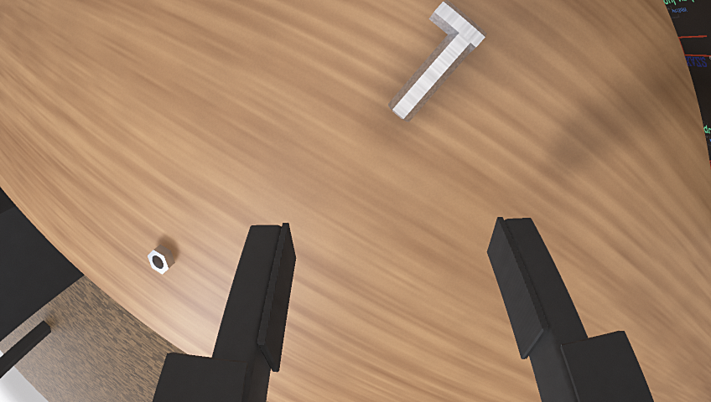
The distance from the nut @ [164, 255] to the hex key @ [438, 59] is 15.7 centimetres.
Of the surface at [470, 285] and the hex key @ [438, 59], the one nearer the lens is the hex key @ [438, 59].
In the depth comparison of the surface at [353, 117] and the nut @ [164, 255], the closer one is the surface at [353, 117].
The distance from the camera to the surface at [570, 83] is 10.9 centimetres.
As the crow flies, the surface at [158, 239] to the surface at [188, 331] is 6.4 centimetres.
The surface at [570, 83] lies at a distance from the surface at [470, 285] of about 9.4 centimetres.
distance from the surface at [353, 117] to the surface at [372, 159] is roughly 1.8 centimetres
Of the surface at [158, 239] and the surface at [372, 159], the camera is farther from the surface at [158, 239].
